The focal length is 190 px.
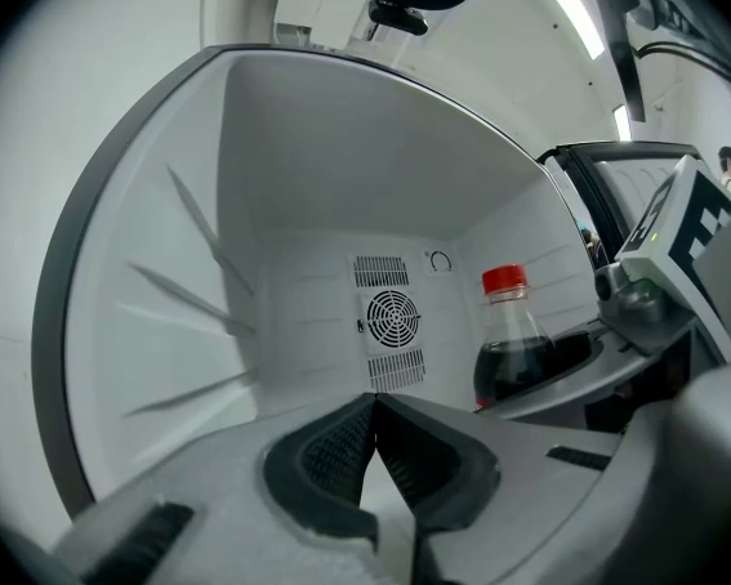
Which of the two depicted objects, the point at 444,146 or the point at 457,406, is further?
the point at 457,406

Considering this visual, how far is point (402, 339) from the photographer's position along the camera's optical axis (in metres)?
0.27

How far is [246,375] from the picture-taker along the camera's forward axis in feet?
0.46

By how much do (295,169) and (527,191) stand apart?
306 mm

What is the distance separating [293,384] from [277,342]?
0.175ft

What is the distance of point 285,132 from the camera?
0.13 meters

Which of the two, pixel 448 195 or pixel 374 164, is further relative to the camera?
pixel 448 195

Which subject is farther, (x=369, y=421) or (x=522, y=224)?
(x=522, y=224)

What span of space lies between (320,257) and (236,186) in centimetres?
14.7

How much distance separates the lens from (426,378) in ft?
0.87

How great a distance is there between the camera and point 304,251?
0.26m

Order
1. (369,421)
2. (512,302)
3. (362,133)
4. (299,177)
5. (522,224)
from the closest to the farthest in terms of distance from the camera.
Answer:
(369,421) → (512,302) → (362,133) → (299,177) → (522,224)

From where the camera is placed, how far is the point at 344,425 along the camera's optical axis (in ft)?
0.24

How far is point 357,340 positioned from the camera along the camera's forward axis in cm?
24.9

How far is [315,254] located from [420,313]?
0.590 feet

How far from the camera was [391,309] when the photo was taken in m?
0.27

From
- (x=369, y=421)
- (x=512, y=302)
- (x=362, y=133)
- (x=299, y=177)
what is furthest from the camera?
(x=299, y=177)

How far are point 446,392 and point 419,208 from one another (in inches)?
11.17

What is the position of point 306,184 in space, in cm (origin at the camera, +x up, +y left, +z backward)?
(11.6, 6.4, -19.1)

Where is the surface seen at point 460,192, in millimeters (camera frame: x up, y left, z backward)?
(138, -129, -234)

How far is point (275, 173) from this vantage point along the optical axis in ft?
0.55

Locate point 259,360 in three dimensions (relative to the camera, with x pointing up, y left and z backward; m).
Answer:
(-0.073, 0.115, -0.191)

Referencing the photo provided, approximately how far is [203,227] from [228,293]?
0.174 ft
